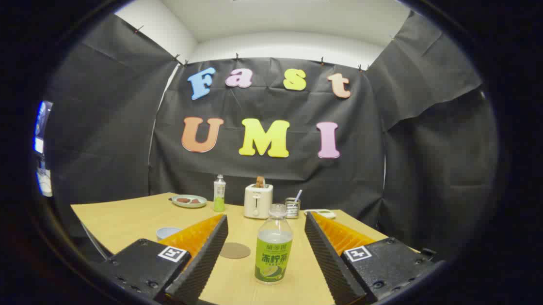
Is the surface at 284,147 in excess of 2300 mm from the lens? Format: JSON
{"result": false}
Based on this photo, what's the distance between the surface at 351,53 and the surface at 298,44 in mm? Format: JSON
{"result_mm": 583}
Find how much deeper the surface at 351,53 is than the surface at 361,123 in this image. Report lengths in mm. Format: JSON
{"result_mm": 207}
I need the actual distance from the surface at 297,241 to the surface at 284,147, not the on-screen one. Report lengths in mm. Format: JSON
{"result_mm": 687}
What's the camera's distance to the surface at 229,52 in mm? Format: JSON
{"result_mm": 1291}
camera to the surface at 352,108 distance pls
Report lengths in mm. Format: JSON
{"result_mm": 983}
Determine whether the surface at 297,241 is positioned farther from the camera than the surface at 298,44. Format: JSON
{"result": false}
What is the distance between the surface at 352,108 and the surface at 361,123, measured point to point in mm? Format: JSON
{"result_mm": 140}
